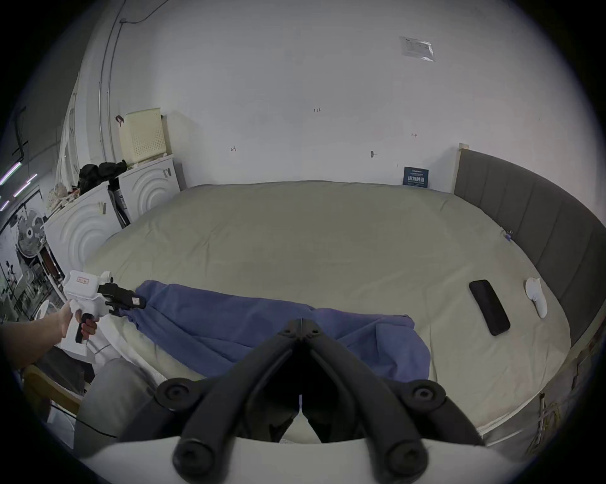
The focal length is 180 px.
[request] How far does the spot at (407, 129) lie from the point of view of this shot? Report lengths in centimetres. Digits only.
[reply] 84.9
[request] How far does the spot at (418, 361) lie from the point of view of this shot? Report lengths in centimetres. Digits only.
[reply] 16.7
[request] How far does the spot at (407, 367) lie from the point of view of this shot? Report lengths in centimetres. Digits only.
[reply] 16.3
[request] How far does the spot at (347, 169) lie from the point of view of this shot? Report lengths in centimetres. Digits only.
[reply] 109.3
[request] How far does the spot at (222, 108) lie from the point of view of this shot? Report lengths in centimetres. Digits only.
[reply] 100.8
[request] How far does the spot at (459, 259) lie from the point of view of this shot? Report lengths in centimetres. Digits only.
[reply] 37.6
